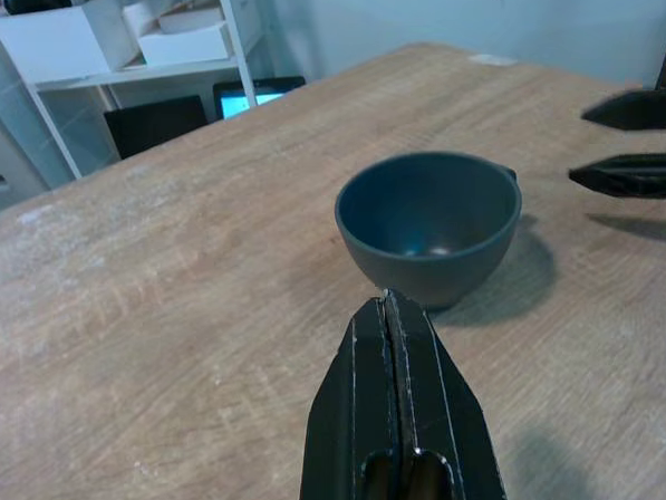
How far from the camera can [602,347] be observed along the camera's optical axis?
0.732 ft

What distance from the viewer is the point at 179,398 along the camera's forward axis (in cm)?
24.5

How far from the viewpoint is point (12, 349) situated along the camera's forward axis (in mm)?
297

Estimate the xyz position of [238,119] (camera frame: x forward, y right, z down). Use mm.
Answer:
(511, -106, -146)

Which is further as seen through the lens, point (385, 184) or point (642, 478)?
point (385, 184)

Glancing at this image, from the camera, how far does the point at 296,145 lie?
442mm

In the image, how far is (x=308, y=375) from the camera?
0.793ft

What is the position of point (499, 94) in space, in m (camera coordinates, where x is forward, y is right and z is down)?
(0.458, 0.170, -0.159)

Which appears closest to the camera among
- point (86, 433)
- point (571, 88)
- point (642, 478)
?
point (642, 478)

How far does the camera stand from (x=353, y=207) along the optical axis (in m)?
0.262

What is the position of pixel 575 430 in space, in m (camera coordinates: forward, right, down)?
(0.195, 0.106, 0.079)

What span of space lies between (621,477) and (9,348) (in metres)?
0.347

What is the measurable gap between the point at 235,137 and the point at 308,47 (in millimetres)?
809

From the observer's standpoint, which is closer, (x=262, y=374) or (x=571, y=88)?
(x=262, y=374)

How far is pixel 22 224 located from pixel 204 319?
24.7cm

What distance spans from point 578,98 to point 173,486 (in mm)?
452

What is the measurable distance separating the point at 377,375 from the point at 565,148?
13.96 inches

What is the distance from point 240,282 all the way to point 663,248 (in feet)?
0.865

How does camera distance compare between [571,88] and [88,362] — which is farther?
[571,88]

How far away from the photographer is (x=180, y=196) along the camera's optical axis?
40.7 centimetres

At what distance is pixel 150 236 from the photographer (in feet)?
1.209

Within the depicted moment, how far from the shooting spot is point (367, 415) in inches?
2.70

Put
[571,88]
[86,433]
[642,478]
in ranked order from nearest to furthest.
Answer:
[642,478] < [86,433] < [571,88]
